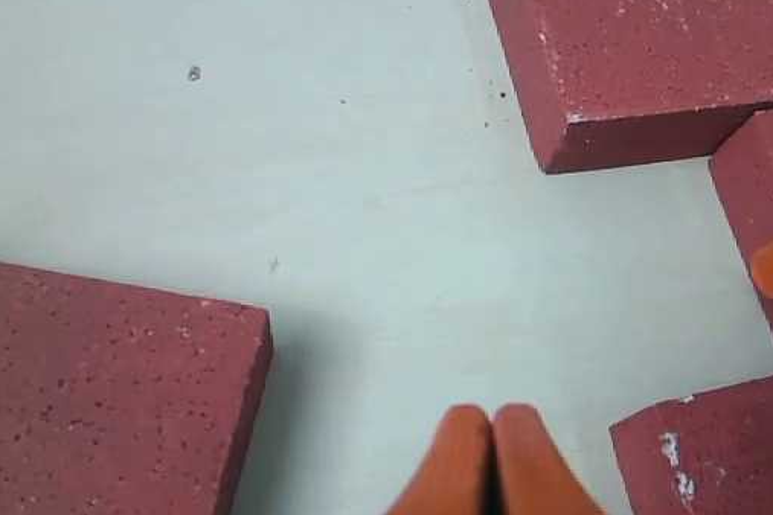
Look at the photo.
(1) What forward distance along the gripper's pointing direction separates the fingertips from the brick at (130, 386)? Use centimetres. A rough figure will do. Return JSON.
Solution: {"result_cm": 12}
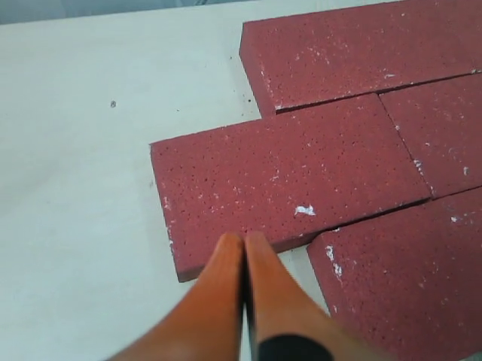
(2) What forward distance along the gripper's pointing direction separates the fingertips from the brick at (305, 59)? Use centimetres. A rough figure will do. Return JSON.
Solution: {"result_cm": 31}
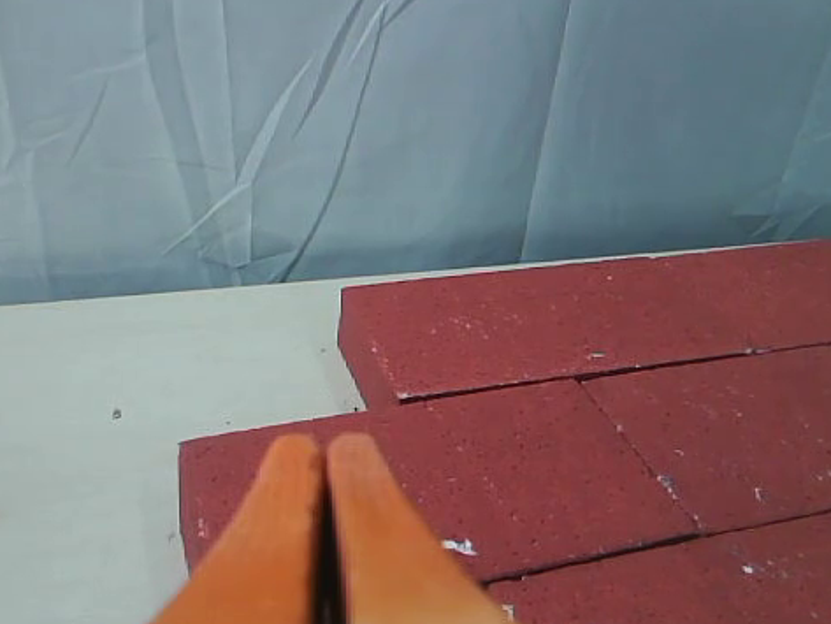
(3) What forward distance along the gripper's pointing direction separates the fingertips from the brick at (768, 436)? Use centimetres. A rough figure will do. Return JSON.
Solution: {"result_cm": 32}
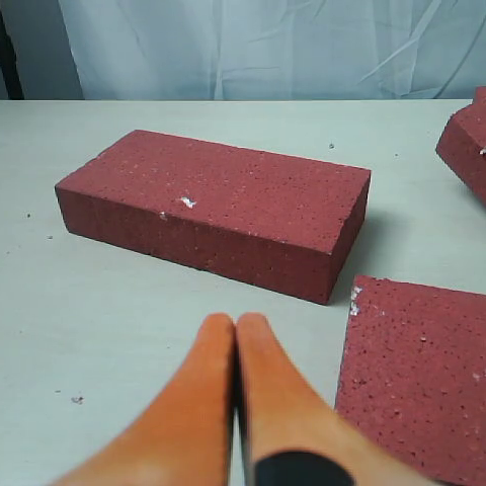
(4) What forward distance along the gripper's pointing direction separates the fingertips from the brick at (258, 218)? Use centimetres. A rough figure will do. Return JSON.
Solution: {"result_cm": 24}
